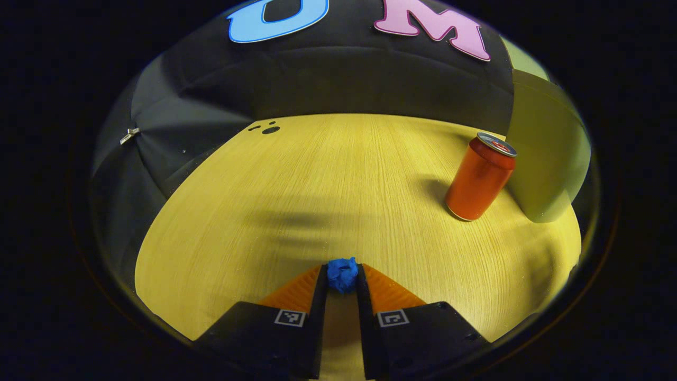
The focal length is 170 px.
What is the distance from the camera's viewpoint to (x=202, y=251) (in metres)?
0.159
